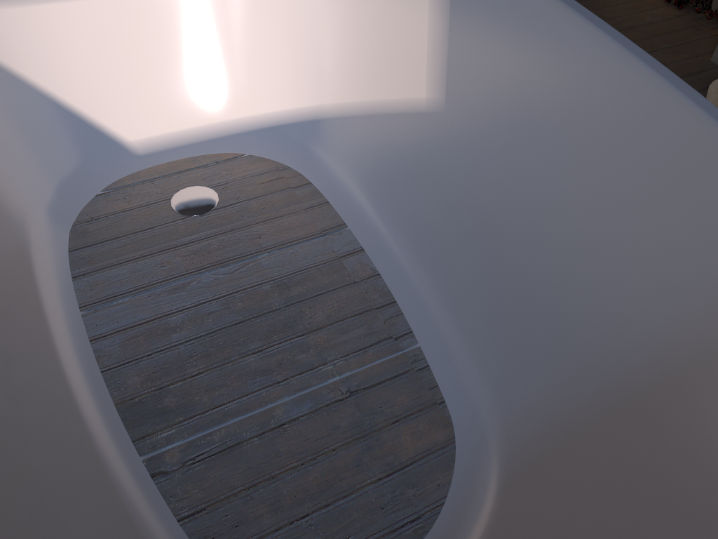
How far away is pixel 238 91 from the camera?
1768 millimetres

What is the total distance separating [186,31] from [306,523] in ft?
4.30

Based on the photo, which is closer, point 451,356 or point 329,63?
point 451,356

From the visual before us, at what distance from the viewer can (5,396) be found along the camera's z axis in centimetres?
96

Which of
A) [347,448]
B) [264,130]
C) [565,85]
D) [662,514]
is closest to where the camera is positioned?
[662,514]

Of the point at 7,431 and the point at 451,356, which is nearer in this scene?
the point at 7,431

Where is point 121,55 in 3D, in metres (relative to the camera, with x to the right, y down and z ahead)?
(-0.63, -0.57, 1.66)

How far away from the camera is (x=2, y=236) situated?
1.33 m

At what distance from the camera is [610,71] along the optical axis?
94 centimetres

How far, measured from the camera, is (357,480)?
3.69ft

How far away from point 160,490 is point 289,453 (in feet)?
0.77

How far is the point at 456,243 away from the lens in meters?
1.32

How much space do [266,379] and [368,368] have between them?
0.69 feet

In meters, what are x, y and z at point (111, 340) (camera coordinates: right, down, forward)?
(-0.52, 0.15, 1.31)

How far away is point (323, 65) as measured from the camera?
1659 mm

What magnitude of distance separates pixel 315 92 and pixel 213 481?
1051 millimetres

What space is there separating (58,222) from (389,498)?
40.9 inches

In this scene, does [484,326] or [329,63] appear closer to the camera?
[484,326]

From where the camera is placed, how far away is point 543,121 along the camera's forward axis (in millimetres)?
1074

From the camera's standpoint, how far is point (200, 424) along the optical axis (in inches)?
46.7

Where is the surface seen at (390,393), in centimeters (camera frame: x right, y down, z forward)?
(6, 25, 125)

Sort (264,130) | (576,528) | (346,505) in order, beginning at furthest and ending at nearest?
1. (264,130)
2. (346,505)
3. (576,528)

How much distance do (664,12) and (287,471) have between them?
2.43 metres
